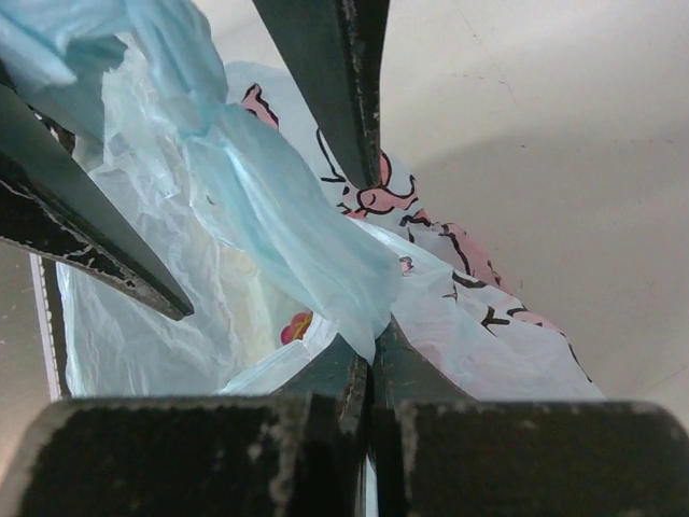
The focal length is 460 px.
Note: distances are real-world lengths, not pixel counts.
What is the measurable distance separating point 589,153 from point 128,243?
402 mm

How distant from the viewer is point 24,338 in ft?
1.378

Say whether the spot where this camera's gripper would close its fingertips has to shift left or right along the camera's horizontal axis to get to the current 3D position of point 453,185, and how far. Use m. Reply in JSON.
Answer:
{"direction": "right", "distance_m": 0.089}

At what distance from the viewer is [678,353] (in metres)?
0.346

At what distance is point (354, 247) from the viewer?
9.8 centimetres

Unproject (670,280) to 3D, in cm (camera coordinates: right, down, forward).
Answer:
(26.7, 1.8, 36.1)

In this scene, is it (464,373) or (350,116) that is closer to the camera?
(350,116)

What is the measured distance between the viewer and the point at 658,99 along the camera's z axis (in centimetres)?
40.2

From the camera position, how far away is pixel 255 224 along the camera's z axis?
9.3 cm

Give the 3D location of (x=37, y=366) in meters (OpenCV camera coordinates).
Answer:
(-0.264, 0.093, 0.412)

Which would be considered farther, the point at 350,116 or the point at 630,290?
the point at 630,290

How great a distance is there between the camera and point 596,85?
0.413 meters

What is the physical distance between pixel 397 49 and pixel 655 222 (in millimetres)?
284

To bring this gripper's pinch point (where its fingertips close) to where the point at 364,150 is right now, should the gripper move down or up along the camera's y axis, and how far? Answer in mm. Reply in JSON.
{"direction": "up", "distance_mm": 46}

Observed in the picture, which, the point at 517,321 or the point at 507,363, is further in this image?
the point at 517,321

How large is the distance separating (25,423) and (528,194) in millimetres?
469

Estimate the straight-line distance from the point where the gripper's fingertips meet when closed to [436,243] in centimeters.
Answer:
14.7

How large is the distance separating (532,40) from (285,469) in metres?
0.496

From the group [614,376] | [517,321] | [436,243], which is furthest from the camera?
[614,376]

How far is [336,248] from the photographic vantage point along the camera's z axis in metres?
0.095

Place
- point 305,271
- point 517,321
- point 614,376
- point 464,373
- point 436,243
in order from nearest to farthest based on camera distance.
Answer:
point 305,271, point 464,373, point 517,321, point 436,243, point 614,376

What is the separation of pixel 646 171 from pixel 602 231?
70 millimetres

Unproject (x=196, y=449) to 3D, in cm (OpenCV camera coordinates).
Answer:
(-1.0, 1.4, 3.3)

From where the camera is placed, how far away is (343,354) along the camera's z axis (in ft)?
0.329

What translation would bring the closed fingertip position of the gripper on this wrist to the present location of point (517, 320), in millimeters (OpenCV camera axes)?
(59, 7, 28)

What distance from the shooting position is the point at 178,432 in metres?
0.034
